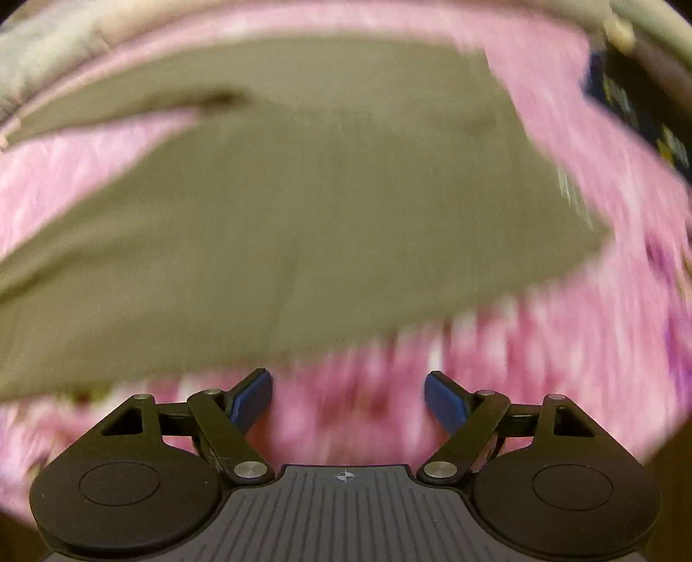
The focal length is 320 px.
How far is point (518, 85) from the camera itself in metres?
0.31

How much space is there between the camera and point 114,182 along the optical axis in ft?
0.69

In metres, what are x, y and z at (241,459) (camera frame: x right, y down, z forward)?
(-0.023, 0.034, 0.060)

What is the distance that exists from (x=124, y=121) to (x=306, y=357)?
0.34 metres

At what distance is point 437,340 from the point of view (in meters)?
0.17

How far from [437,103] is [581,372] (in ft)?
0.88

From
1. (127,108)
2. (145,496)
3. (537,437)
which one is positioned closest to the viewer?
(145,496)

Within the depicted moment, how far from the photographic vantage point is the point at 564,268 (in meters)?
0.19

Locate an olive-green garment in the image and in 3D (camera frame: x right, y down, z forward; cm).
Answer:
(324, 208), at (-1.7, -6.0, 20.0)

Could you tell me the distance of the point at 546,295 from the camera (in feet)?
0.60

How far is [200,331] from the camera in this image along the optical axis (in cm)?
17.1

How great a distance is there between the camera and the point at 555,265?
0.19 m

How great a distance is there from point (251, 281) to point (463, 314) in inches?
4.83

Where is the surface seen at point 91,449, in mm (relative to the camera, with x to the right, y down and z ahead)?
(-59, 33, 49)

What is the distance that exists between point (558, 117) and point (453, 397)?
0.39 m

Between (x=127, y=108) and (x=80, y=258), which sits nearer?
(x=80, y=258)

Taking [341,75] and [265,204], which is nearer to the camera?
[265,204]

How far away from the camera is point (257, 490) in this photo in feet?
0.17

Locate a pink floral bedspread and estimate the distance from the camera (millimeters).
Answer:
(562, 346), 170 millimeters
